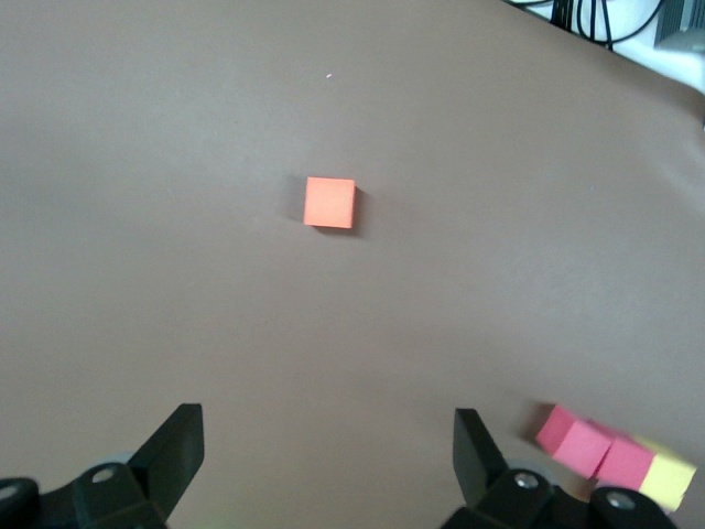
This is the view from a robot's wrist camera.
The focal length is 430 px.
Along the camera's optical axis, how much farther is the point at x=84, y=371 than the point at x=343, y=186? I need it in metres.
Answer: 0.089 meters
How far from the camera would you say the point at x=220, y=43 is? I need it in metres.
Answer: 0.601 meters
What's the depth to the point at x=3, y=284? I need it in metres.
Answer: 0.636 meters
